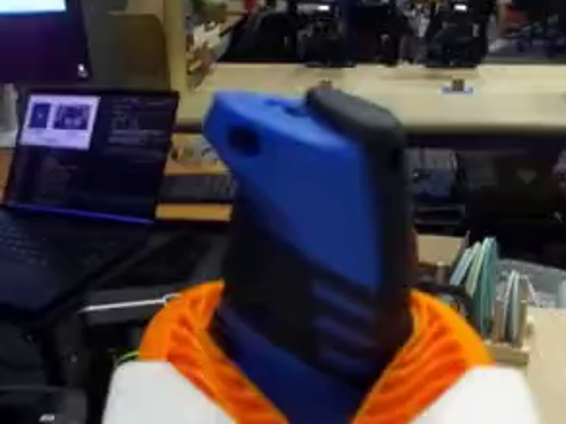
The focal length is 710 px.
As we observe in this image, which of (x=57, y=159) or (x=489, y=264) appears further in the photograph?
(x=57, y=159)

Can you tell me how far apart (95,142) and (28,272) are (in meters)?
0.258

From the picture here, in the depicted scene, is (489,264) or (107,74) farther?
(107,74)

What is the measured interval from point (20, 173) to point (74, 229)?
17.7 cm

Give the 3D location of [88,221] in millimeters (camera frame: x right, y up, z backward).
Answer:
(-295, -16, -1084)

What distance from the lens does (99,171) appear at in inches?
43.02

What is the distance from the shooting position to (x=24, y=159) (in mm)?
1165

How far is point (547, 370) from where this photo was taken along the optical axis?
2.461 feet

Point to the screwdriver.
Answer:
(305,281)

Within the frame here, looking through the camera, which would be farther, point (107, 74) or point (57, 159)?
point (107, 74)

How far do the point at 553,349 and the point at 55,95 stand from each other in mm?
841

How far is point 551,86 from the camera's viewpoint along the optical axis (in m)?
2.660

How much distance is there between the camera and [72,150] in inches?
44.23

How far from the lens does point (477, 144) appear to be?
2239 mm

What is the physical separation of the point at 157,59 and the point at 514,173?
1.393m

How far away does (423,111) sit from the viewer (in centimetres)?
236.0

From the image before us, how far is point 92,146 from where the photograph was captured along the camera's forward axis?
3.639 ft

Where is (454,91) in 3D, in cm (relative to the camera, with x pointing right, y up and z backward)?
(62.5, 43.7, -259.3)
